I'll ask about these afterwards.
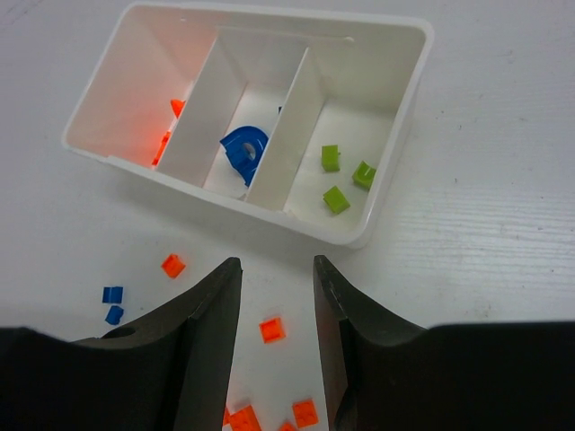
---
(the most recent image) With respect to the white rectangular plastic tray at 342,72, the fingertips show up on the left side of the frame.
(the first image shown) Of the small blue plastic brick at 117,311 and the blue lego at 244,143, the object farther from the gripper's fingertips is the small blue plastic brick.
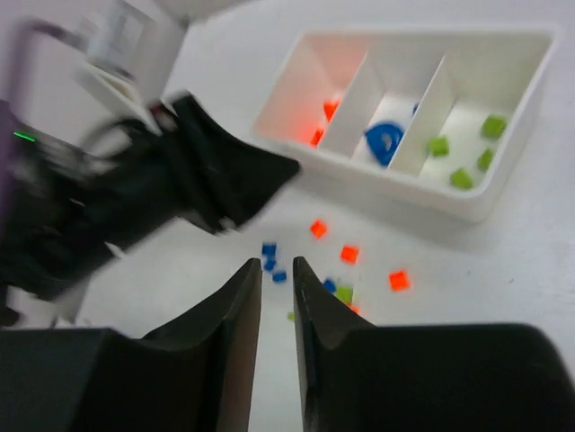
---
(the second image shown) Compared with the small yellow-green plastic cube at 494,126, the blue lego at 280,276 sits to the left in the photo.
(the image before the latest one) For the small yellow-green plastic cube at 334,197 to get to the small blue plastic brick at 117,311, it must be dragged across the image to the left.
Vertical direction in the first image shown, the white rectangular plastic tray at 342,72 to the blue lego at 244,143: down.
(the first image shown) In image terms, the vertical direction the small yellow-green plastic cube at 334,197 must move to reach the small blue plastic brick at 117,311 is down.
